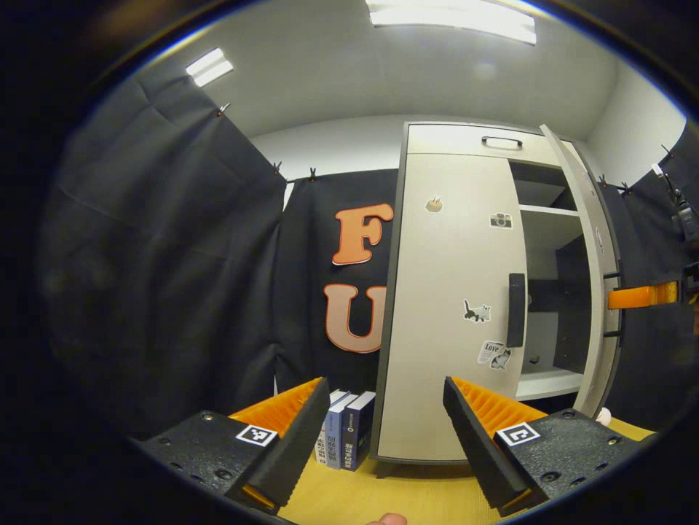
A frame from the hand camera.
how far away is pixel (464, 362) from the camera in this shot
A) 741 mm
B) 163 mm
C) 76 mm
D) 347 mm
D
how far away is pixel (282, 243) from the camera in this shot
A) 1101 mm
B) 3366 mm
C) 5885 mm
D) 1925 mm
A
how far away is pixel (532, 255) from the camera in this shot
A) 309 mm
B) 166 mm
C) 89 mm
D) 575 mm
D
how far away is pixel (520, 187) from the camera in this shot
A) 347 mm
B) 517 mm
B
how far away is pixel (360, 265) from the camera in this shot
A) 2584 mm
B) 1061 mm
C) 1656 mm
B
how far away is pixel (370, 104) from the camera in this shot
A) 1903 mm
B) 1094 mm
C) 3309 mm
A
